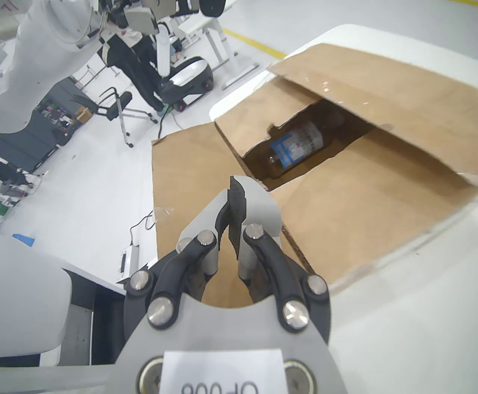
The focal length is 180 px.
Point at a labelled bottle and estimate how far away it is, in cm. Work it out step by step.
Position in the image: (312, 135)
Edge pixels: (262, 169), (341, 113)
Span in the image = sqrt((341 - 262)^2 + (169 - 113)^2) = 97 px
Actual span: about 19.1 cm
Depth = focal length * actual span / span in the image = 180 * 19.1 / 97 = 35.4 cm
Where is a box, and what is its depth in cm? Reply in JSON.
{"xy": [385, 181], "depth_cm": 15.4}
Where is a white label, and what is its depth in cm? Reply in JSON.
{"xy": [248, 371], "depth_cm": 4.4}
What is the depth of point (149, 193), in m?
1.64
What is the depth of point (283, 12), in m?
2.48
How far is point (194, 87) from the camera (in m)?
1.97
